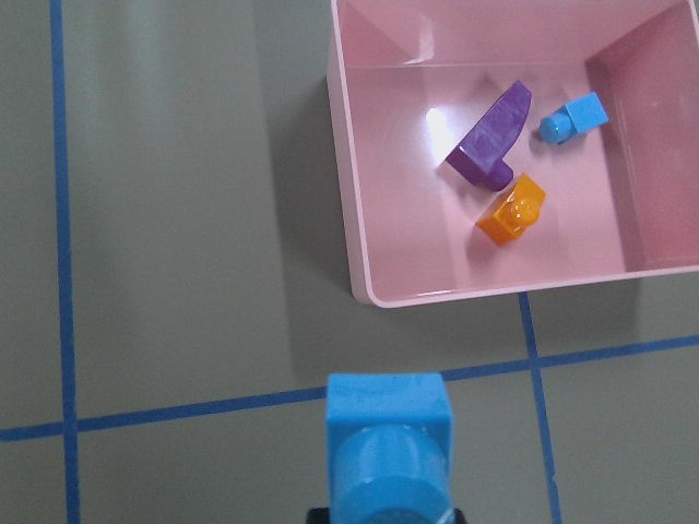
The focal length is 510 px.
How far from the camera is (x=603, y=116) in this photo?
49.0 cm

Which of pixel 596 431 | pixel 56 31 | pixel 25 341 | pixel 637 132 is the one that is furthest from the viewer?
pixel 637 132

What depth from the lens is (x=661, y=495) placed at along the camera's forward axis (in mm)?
479

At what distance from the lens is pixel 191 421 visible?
1.357ft

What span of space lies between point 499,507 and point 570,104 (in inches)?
14.90

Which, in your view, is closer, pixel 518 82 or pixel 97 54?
pixel 97 54

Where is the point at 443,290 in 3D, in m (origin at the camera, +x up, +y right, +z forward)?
(-0.024, 0.087, 0.469)

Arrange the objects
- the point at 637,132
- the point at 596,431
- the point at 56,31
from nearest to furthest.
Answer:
the point at 56,31
the point at 596,431
the point at 637,132

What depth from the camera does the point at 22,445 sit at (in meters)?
0.389

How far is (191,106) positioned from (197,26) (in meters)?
0.078

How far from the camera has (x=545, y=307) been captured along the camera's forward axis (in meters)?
0.486

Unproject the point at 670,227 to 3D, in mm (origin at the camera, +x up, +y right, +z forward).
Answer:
(36, 304, 482)

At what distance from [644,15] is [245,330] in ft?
1.512

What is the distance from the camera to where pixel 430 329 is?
1.515 ft

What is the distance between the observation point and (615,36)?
49.3 cm

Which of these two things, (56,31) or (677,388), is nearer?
(56,31)

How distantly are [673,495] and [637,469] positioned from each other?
0.045 meters

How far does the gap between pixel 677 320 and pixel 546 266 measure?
15.1 centimetres

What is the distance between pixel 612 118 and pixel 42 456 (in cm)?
60.9

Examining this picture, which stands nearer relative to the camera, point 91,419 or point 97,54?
point 91,419

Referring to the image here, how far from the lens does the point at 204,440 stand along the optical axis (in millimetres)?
413

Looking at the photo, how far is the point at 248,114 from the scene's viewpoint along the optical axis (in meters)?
0.461

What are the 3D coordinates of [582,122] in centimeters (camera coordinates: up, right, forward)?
(13.6, 22.2, 48.5)
